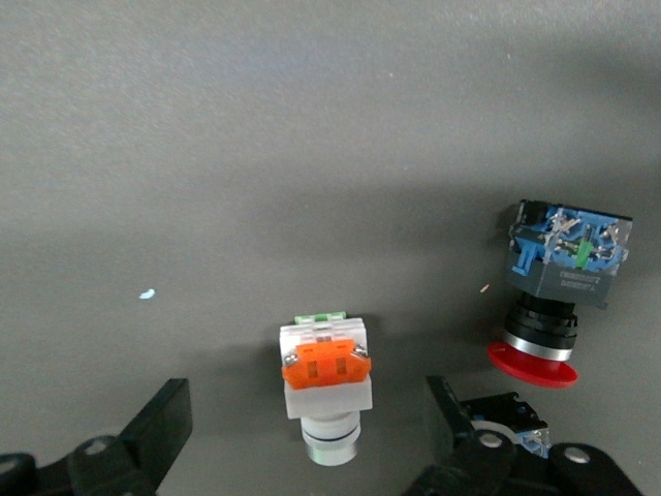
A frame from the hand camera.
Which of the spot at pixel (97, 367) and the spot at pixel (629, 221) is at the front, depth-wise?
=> spot at pixel (629, 221)
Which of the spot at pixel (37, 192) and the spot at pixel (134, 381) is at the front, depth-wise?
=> spot at pixel (37, 192)
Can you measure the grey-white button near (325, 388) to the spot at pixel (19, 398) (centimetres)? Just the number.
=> 14.7
